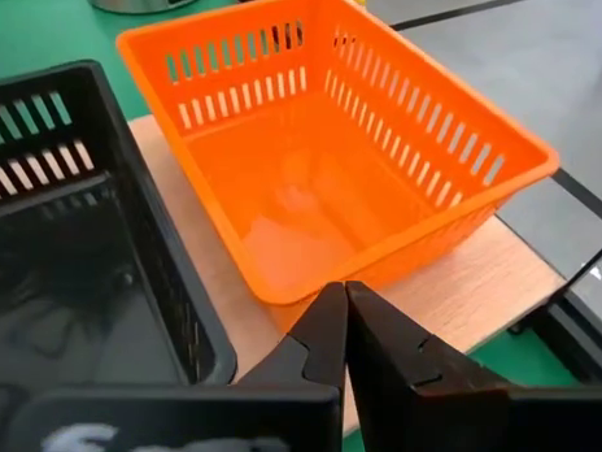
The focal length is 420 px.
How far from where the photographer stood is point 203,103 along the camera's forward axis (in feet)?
0.720

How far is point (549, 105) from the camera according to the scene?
1.639m

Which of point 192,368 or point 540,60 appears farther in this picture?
point 540,60

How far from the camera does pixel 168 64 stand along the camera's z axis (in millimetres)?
204

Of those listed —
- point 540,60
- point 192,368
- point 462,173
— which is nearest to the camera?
point 192,368

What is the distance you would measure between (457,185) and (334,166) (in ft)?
0.208

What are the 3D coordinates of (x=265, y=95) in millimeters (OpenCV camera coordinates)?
(-20, -72, 233)

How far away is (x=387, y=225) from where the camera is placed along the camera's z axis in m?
0.194

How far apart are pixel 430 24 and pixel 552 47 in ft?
1.832

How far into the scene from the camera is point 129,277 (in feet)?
0.582

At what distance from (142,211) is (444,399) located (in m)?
0.124

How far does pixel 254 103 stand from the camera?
0.762 feet

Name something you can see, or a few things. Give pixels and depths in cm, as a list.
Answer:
- orange basket [326,159]: 22.0 cm

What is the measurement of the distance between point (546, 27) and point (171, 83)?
2.367m

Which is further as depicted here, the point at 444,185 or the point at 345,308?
the point at 444,185

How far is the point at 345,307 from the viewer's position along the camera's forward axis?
8.8cm

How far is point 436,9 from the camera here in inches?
82.52

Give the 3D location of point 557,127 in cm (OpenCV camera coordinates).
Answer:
(95.7, -36.6, 155.8)
